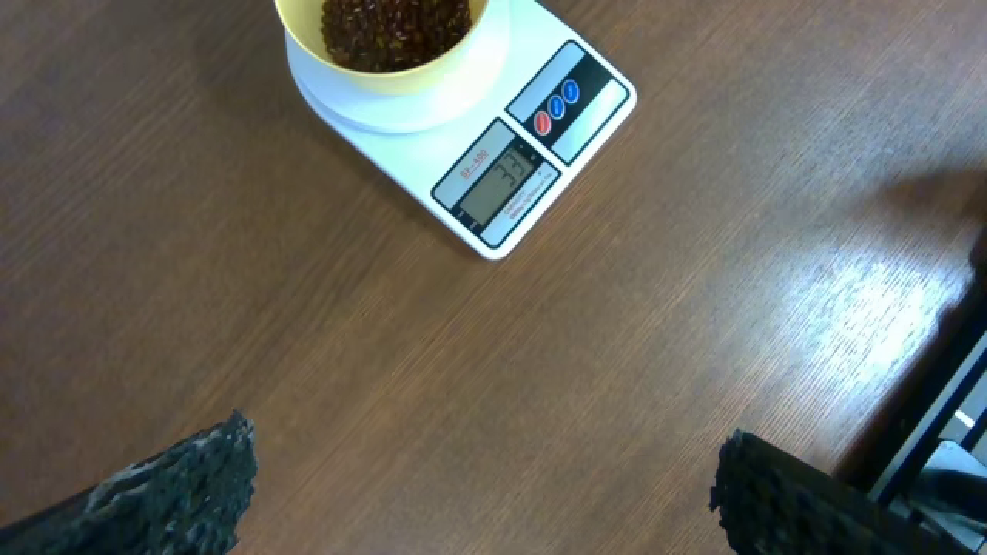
Question: How much should the claw move across and up or down to aim at the bowl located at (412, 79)?
(1) left: 4.4 centimetres, then down: 5.0 centimetres (2) right: 4.4 centimetres, then down: 5.0 centimetres (3) right: 4.4 centimetres, then up: 5.0 centimetres (4) left: 4.4 centimetres, then up: 5.0 centimetres
Answer: 4

Question: wrist cam: the scale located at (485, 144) above or below the jaws' center line, how far
Answer: up: 0.9 centimetres

Question: Tell me the sideways offset of the scale relative to the end effector.
Answer: left: 0.5 centimetres

Question: remaining TCP advance to the bowl?
(1) 22.3 centimetres (2) 13.8 centimetres (3) 8.5 centimetres (4) 36.2 centimetres
Answer: 1

